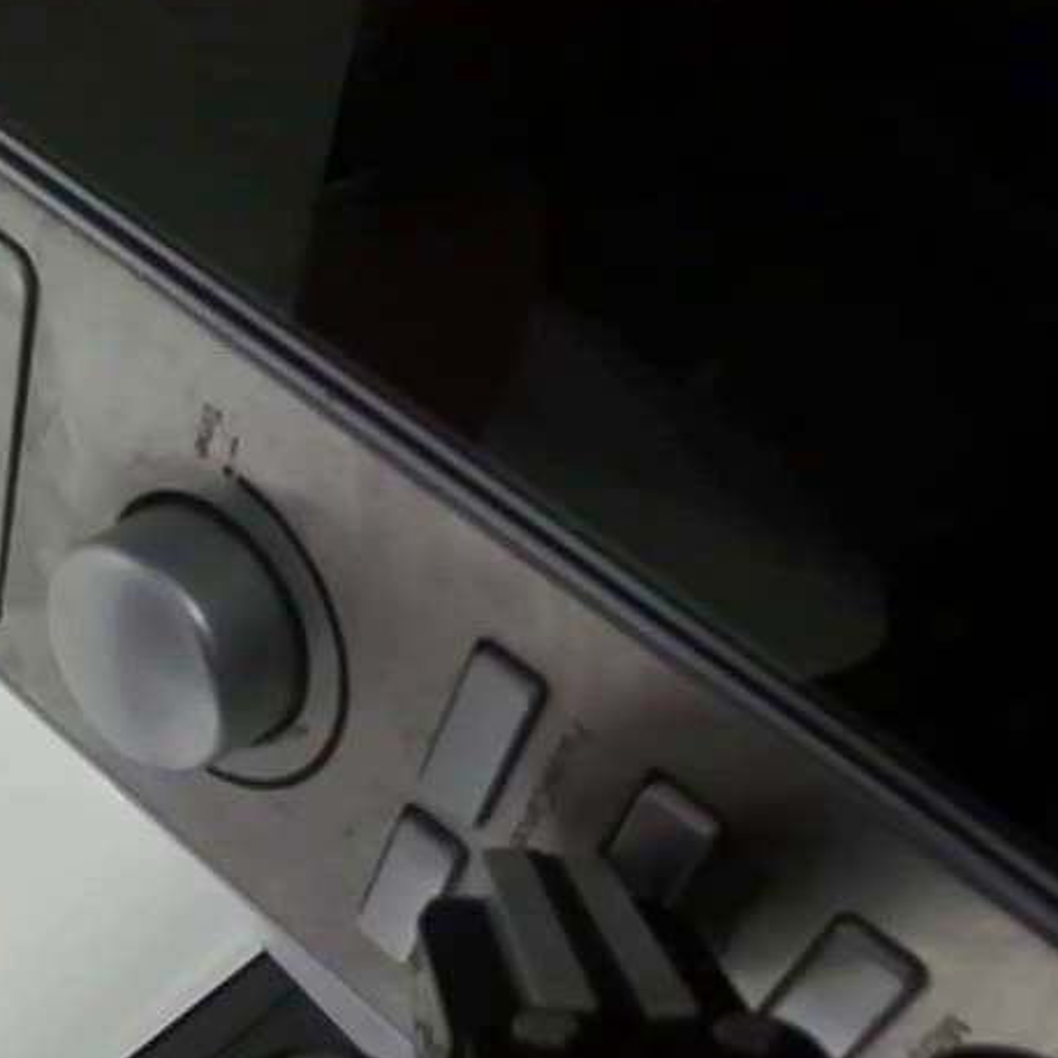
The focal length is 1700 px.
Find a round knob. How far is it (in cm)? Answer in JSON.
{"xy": [181, 654], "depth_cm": 19.6}
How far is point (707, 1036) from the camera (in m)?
0.132
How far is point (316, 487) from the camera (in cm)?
18.2
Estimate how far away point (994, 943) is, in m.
0.148
